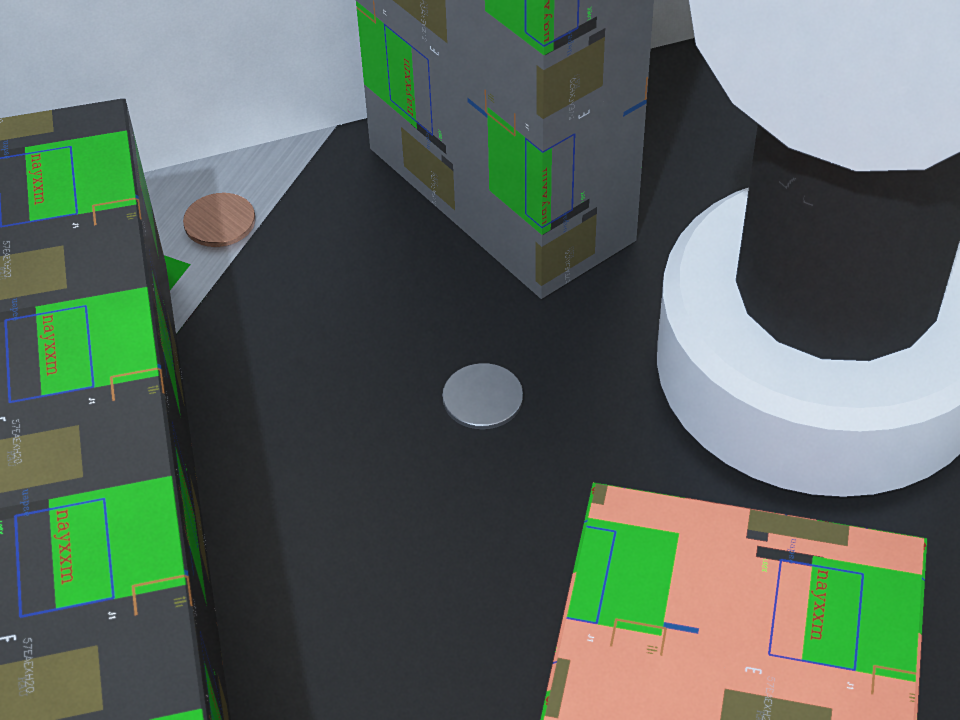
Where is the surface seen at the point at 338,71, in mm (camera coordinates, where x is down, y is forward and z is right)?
(-89, 499, -43)

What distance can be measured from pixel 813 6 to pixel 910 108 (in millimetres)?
28

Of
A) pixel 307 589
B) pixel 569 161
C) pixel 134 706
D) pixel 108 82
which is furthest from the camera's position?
pixel 108 82

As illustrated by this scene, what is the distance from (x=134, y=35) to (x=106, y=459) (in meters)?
0.164

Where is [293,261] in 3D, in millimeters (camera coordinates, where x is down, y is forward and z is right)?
(-29, 477, -55)

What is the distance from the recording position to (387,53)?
1.523 ft

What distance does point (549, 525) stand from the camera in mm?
414

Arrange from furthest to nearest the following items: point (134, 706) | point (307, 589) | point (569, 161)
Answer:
point (569, 161)
point (307, 589)
point (134, 706)

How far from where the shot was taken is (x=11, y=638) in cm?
32.1

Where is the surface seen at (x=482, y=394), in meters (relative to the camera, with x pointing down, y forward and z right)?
(0.009, 0.440, 0.001)

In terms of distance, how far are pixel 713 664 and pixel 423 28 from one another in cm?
19.0

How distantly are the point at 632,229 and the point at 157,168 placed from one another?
14.9 centimetres

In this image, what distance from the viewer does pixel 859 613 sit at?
1.179 ft

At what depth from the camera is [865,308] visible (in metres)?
0.387

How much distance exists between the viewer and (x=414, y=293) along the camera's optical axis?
0.468 meters

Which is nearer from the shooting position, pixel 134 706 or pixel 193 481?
pixel 134 706

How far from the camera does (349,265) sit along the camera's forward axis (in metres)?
0.475

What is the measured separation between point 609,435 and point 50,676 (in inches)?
6.76

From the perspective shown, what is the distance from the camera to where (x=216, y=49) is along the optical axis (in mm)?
478

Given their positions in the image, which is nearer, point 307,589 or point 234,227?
point 307,589

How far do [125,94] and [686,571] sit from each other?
22.6 cm

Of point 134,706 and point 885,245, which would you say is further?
point 885,245

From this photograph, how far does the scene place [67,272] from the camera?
385mm
